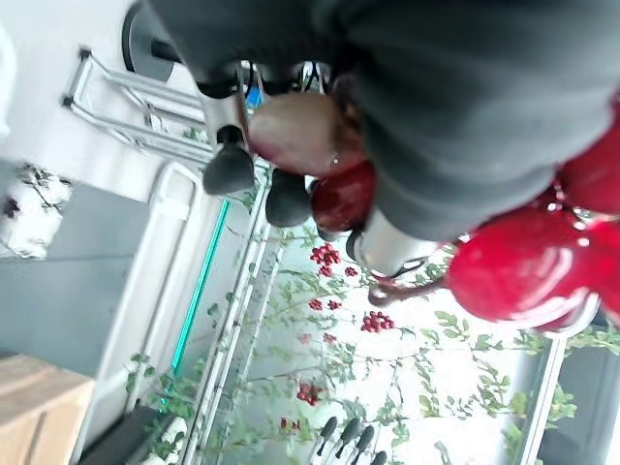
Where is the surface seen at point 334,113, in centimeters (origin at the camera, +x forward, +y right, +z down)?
(10.6, 0.6, -4.8)

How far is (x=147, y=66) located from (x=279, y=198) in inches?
43.51

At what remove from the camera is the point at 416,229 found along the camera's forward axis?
8.5cm

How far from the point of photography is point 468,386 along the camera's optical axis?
2.686 ft

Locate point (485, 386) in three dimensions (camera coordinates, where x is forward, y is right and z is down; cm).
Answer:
(81.1, 45.0, 36.2)

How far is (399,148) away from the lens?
0.07m

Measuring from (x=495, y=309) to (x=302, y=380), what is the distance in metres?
0.91

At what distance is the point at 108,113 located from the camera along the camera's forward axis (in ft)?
2.82

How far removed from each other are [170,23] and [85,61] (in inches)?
36.45

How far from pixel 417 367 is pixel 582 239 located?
2.792ft

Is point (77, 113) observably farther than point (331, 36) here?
Yes

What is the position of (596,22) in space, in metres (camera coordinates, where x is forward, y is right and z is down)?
(0.040, 0.037, -0.030)

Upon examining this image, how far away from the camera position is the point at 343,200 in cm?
11.8

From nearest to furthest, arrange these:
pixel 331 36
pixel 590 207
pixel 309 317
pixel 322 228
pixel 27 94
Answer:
1. pixel 331 36
2. pixel 590 207
3. pixel 322 228
4. pixel 27 94
5. pixel 309 317

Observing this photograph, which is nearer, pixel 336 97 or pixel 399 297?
pixel 336 97

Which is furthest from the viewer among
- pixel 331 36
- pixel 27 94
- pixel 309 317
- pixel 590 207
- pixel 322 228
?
pixel 309 317

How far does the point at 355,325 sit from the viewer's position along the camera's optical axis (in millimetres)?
908

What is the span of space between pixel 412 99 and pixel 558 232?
0.237 feet

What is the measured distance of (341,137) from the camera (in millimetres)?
107

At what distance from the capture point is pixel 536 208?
9.8cm

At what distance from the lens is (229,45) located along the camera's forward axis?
8.2 cm

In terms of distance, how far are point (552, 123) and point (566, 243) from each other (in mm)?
59
